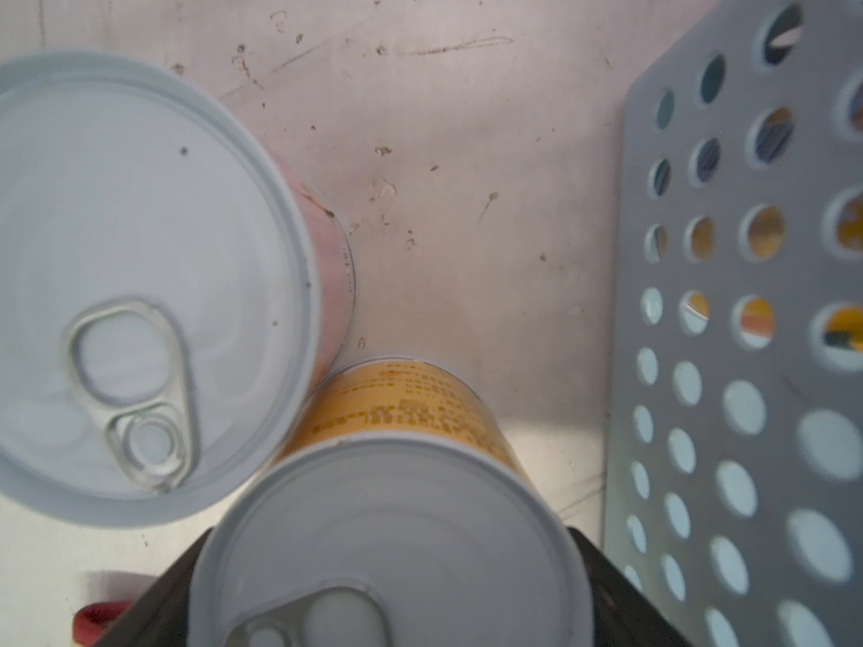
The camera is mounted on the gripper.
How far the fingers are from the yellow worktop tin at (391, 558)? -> approximately 2.4 centimetres
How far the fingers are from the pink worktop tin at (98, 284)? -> approximately 8.1 centimetres
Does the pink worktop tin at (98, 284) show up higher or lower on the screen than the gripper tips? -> higher
